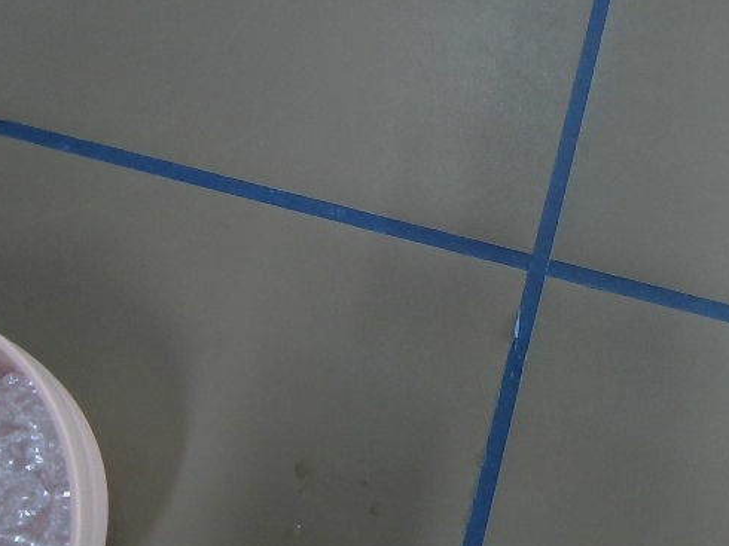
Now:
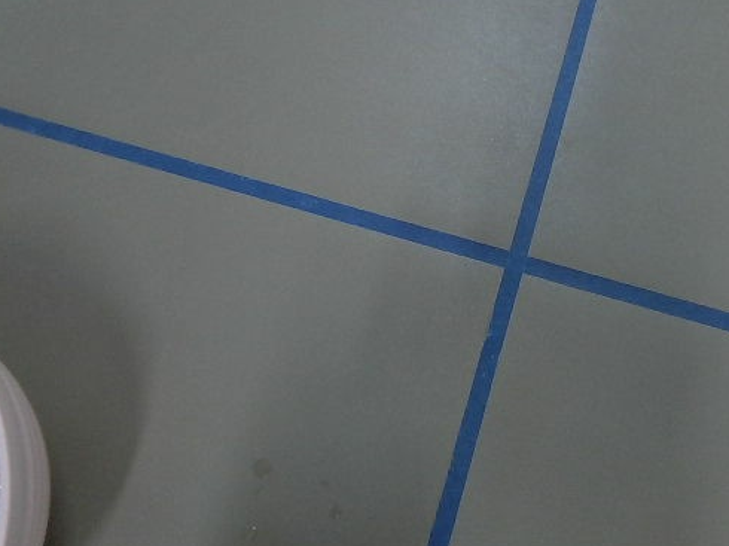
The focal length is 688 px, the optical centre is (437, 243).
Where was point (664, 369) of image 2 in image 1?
[684, 365]
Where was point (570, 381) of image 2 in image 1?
[594, 379]
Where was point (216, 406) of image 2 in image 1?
[257, 412]
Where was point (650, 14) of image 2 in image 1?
[662, 17]
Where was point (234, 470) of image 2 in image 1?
[277, 473]
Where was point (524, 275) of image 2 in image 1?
[547, 278]
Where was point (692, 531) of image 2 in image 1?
[714, 519]
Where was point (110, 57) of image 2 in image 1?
[137, 73]
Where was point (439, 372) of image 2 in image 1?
[469, 374]
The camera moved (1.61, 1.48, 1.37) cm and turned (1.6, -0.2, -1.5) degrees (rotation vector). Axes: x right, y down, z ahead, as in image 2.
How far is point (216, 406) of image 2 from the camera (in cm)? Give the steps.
Same point in image 1: (257, 412)
Lens distortion: small
With the camera's turn undone = (257, 412) rotated by (-1.6, 0.2, 1.5) degrees = (254, 428)
Parallax in x = 254 - 216 = 38 px
Pixels from centre = 254 - 437 = -183 px
Depth = (focal length * move right - pixels from centre * move ahead) / parallax = (688 * 1.61 - (-183) * 1.37) / 38 = (1107.68 - (-250.71)) / 38 = 1358.39 / 38 = 35.7 cm
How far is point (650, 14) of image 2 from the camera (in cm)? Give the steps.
Same point in image 1: (662, 17)
Lens distortion: small
With the camera's turn undone = (662, 17) rotated by (-1.6, 0.2, 1.5) degrees = (668, 44)
Parallax in y = 44 - 14 = 30 px
Pixels from centre = 44 - 243 = -199 px
Depth = (focal length * move down - pixels from centre * move ahead) / parallax = (688 * 1.48 - (-199) * 1.37) / 30 = (1018.24 - (-272.63)) / 30 = 1290.87 / 30 = 43.0 cm
